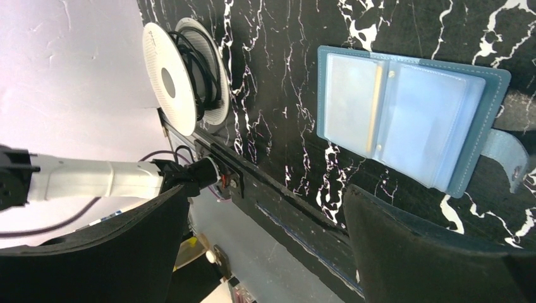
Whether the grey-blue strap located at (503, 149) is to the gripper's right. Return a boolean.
True
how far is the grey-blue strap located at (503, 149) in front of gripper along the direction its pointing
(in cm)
4.1
